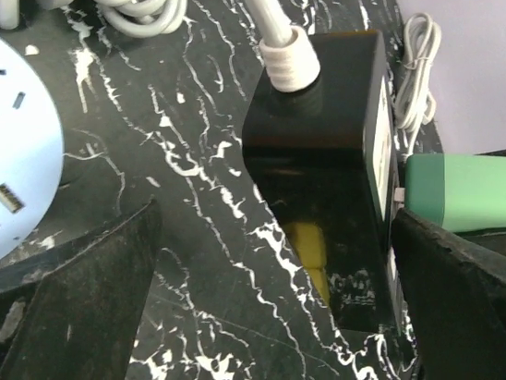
Lining my fingers up with the green plug at (x=472, y=192) takes a sideways move of 70 millimetres right.
